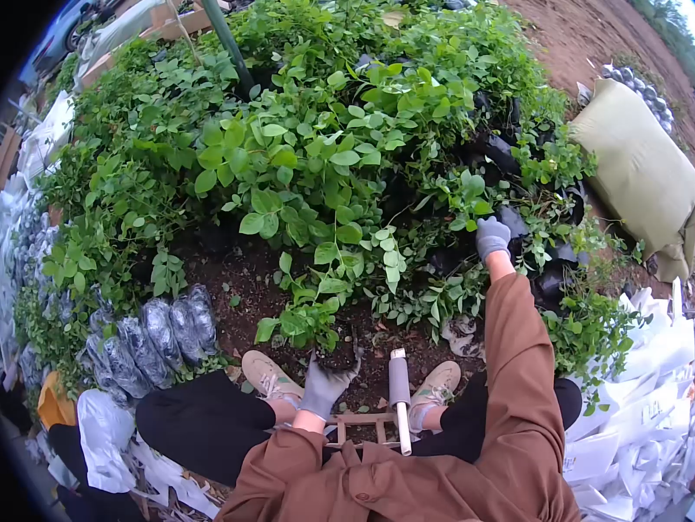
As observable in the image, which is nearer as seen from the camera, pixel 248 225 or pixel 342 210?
pixel 248 225

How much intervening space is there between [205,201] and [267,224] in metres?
0.35

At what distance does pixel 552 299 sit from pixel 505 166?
401 mm

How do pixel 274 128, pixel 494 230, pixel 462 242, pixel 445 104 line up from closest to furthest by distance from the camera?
pixel 274 128 < pixel 445 104 < pixel 494 230 < pixel 462 242

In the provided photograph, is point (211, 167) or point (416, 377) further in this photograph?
point (416, 377)

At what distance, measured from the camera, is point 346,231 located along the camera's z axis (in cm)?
47.0

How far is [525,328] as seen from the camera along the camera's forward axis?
310 mm

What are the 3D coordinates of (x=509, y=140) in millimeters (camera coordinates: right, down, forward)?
(476, -374, 637)

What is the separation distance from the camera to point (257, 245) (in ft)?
2.52

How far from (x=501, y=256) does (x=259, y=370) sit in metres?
0.64

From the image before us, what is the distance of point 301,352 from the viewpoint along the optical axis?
674 millimetres

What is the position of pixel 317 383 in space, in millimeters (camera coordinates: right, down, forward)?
(-62, 227, 463)

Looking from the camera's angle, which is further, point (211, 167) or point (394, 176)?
point (394, 176)

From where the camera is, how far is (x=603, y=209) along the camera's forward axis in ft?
2.70

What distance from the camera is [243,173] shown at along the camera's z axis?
17.47 inches

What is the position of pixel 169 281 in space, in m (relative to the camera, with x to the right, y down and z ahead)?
(-0.461, 0.047, 0.575)

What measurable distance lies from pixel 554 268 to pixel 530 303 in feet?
1.20

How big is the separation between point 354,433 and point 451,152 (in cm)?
83.2

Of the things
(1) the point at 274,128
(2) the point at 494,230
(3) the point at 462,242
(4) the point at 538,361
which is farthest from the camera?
(3) the point at 462,242

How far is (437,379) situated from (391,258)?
38.6cm

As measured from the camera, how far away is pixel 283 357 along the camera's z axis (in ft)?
2.21

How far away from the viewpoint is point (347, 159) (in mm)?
405

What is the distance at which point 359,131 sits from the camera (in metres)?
0.47
